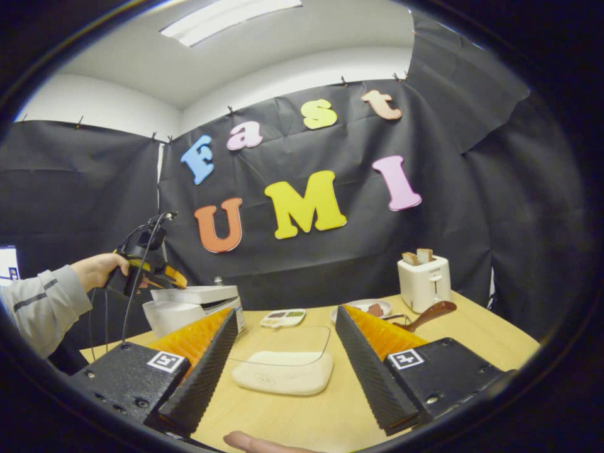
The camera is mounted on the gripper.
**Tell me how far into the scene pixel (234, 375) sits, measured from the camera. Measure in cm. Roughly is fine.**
It's 29 cm away.

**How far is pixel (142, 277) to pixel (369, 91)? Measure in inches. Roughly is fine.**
59 in

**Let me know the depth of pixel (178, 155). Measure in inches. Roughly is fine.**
Somewhere near 46 in.

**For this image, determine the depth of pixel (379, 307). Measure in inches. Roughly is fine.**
I'd say 23 in.

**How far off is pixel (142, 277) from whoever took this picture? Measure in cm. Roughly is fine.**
Its depth is about 32 cm.

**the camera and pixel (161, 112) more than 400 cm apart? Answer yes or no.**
no

